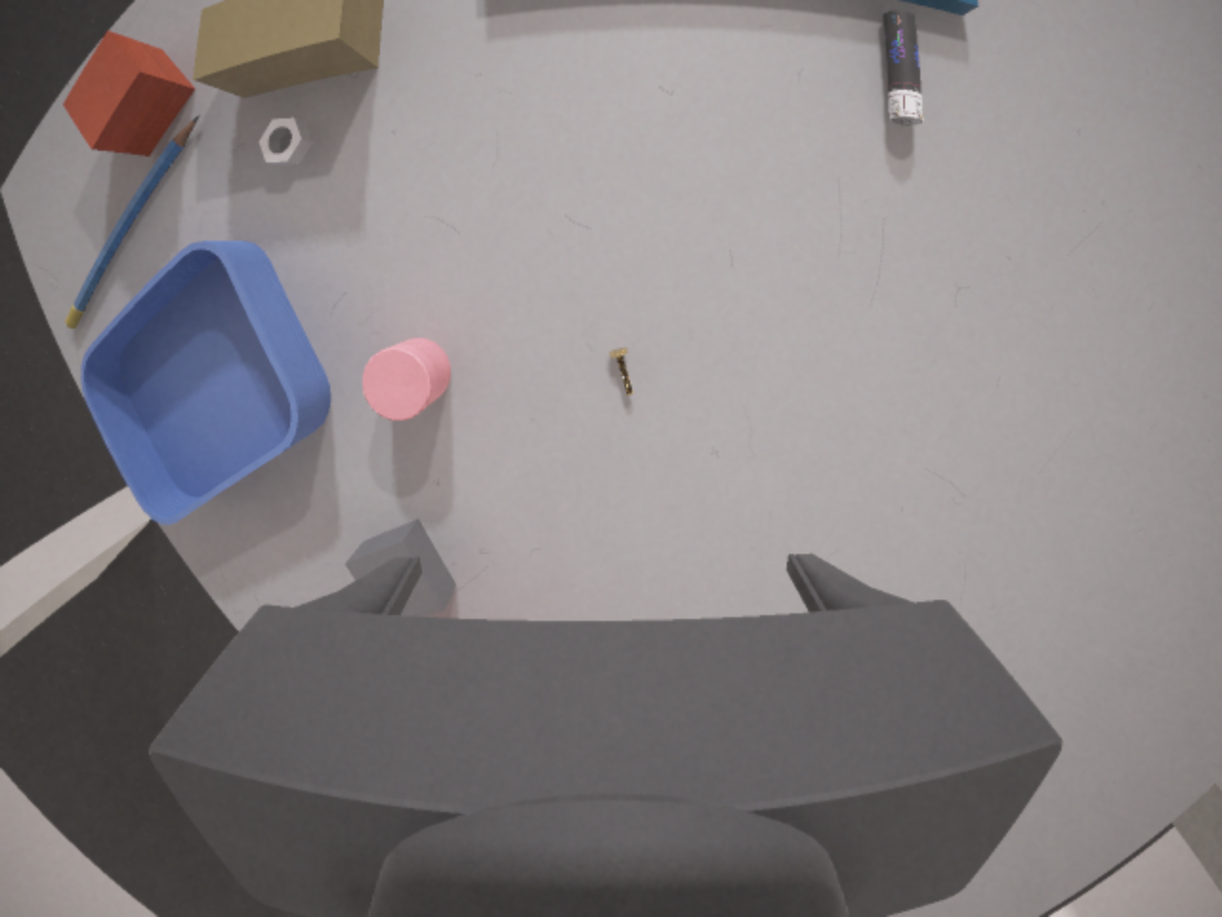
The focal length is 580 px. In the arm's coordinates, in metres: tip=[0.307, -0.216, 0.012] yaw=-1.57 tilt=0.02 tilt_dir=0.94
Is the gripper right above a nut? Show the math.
Nut: at (275, 138)
Going straight down, the gripper lands at: (607, 430)
Offset right in the picture ≈ -0.142 m
Offset up in the picture ≈ 0.133 m
Picture right, in the arm's axes = (cos(yaw), sin(yaw)) = (cos(-1.57), sin(-1.57)) = (0.001, -1.000)
Picture up, in the arm's axes = (-sin(yaw), cos(yaw)) = (1.000, 0.001)
Move = offset right × picture right + offset up × picture up = -0.142 × (0.001, -1.000) + 0.133 × (1.000, 0.001) = (0.133, 0.142) m
Goal = tip + move = (0.307, -0.216) + (0.133, 0.142) = (0.440, -0.074) m
Distance to move = √(0.133² + 0.142²) = 0.195 m
Lined up (within 0.02 m)? 0.195 ≥ 0.02, so no
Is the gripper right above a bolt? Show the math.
Bolt: at (623, 367)
Going straight down, the gripper lands at: (607, 430)
Offset right in the picture ≈ 0.006 m
Offset up in the picture ≈ 0.028 m
Picture right, in the arm's axes = (cos(yaw), sin(yaw)) = (cos(-1.57), sin(-1.57)) = (0.001, -1.000)
Picture up, in the arm's axes = (-sin(yaw), cos(yaw)) = (1.000, 0.001)
Move = offset right × picture right + offset up × picture up = 0.006 × (0.001, -1.000) + 0.028 × (1.000, 0.001) = (0.028, -0.006) m
Goal = tip + move = (0.307, -0.216) + (0.028, -0.006) = (0.335, -0.222) m
Distance to move = √(0.028² + (-0.006)²) = 0.029 m
Lined up (within 0.02 m)? 0.029 ≥ 0.02, so no
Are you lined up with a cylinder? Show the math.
Cylinder: at (405, 379)
Going straight down, the gripper lands at: (607, 430)
Offset right in the picture ≈ -0.074 m
Offset up in the picture ≈ 0.029 m
Picture right, in the arm's axes = (cos(yaw), sin(yaw)) = (cos(-1.57), sin(-1.57)) = (0.001, -1.000)
Picture up, in the arm's axes = (-sin(yaw), cos(yaw)) = (1.000, 0.001)
Move = offset right × picture right + offset up × picture up = -0.074 × (0.001, -1.000) + 0.029 × (1.000, 0.001) = (0.029, 0.074) m
Goal = tip + move = (0.307, -0.216) + (0.029, 0.074) = (0.336, -0.142) m
Distance to move = √(0.029² + 0.074²) = 0.079 m
Lined up (within 0.02 m)? 0.079 ≥ 0.02, so no
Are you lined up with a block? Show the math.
Block: at (409, 545)
Going straight down, the gripper lands at: (607, 430)
Offset right in the picture ≈ -0.084 m
Offset up in the picture ≈ -0.045 m
Picture right, in the arm's axes = (cos(yaw), sin(yaw)) = (cos(-1.57), sin(-1.57)) = (0.001, -1.000)
Picture up, in the arm's axes = (-sin(yaw), cos(yaw)) = (1.000, 0.001)
Move = offset right × picture right + offset up × picture up = -0.084 × (0.001, -1.000) + (-0.045) × (1.000, 0.001) = (-0.045, 0.084) m
Goal = tip + move = (0.307, -0.216) + (-0.045, 0.084) = (0.262, -0.132) m
Distance to move = √((-0.045)² + 0.084²) = 0.095 m
Lined up (within 0.02 m)? 0.095 ≥ 0.02, so no
